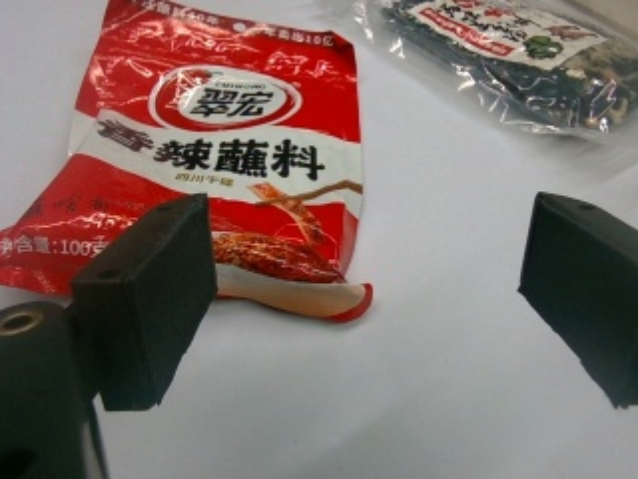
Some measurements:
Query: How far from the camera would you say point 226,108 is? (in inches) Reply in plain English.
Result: Close to 10.0 in.
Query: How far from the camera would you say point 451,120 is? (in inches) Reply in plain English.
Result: Close to 10.6 in.
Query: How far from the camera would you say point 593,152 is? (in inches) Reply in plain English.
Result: Close to 10.2 in.
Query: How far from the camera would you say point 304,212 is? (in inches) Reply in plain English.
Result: Close to 7.6 in.
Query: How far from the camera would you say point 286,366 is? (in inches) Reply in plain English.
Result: Close to 6.3 in.
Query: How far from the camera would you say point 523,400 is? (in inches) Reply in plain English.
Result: Close to 6.2 in.
